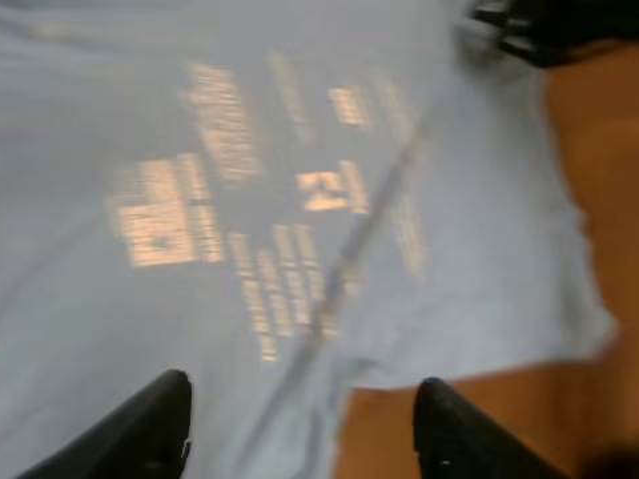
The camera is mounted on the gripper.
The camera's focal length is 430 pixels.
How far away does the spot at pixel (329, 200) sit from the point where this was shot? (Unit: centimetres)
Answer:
Around 42.1 cm
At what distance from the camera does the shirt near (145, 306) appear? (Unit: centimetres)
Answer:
Around 32.9 cm
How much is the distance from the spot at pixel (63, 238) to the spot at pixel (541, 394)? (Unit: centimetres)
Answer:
Around 48.2 cm
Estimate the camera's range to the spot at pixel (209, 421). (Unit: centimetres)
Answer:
Around 32.7 cm
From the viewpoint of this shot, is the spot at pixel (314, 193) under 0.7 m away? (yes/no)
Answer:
Yes
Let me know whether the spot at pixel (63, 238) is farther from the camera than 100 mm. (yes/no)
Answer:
Yes
